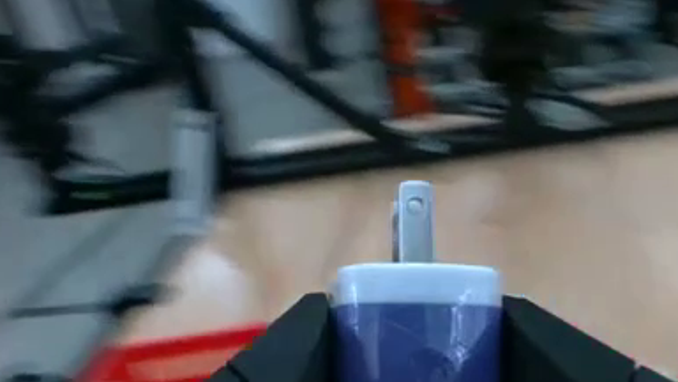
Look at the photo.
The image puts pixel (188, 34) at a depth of 62 centimeters.
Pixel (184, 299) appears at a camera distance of 50 centimeters.
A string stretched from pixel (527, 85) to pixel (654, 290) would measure 31 centimeters.
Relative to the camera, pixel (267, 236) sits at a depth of 59 centimeters.
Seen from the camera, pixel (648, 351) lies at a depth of 33 centimeters.
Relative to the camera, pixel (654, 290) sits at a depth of 38 centimeters.
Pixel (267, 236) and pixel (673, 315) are 37 centimeters apart.
